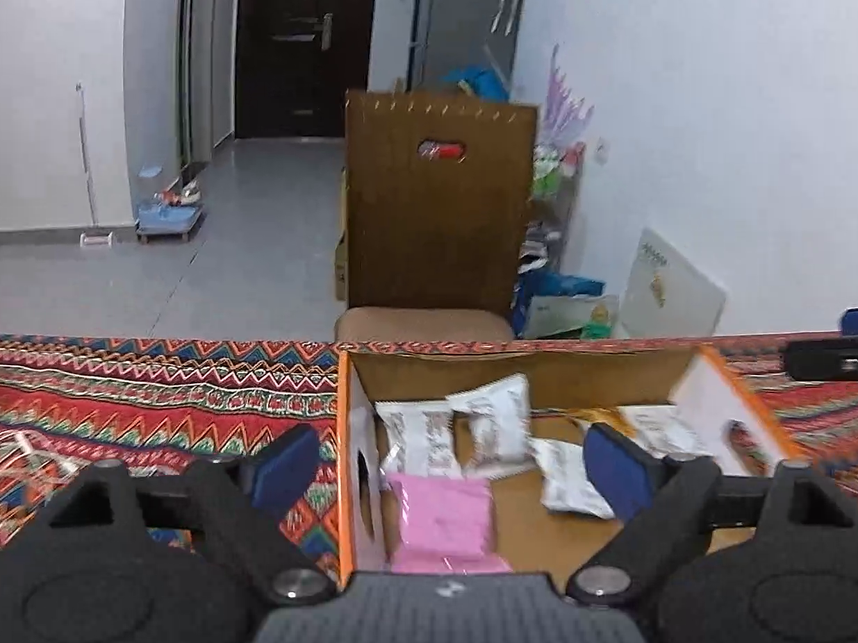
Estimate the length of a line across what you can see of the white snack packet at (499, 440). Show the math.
True size ≈ 7.4 cm
Opposite edges: (485, 385), (508, 476)
Size in pixels = √((508 − 485)² + (476 − 385)²) = 94 px
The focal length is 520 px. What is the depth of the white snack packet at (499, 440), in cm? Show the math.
Depth = focal length × true size ÷ size in pixels = 520 × 7.4 ÷ 94 = 40.9 cm
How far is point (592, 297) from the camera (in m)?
1.652
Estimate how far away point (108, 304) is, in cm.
179.9
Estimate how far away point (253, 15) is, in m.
3.685
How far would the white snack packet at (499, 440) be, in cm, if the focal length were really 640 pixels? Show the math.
Depth = focal length × true size ÷ size in pixels = 640 × 7.4 ÷ 94 = 50.4 cm
